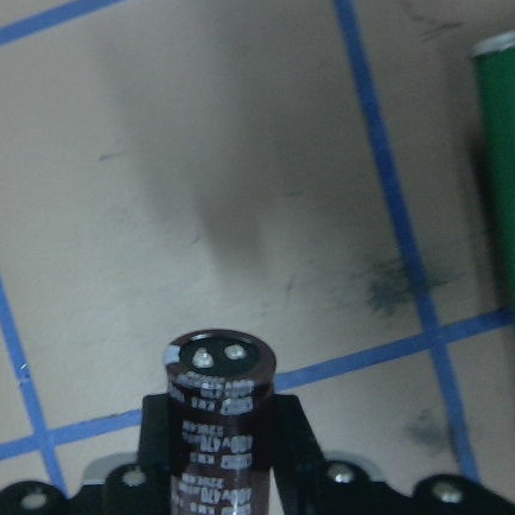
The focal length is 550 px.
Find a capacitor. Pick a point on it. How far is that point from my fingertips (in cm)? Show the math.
Where the fingertips would meet: pixel (218, 429), depth ≈ 16.0 cm
Capacitor: pixel (222, 369), depth ≈ 14.4 cm
Forward = object depth − fingertip depth = 14.4 − 16.0 = -1.6 cm
Right of the fingertips ≈ 0.0 cm
Down from the fingertips ≈ -2.2 cm
Distance = √(forward² + right² + down²) = √((-1.6)² + 0.0² + (-2.2)²) = 2.7 cm
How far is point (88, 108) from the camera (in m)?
0.328
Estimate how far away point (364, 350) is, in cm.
32.3
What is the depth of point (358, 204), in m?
0.315
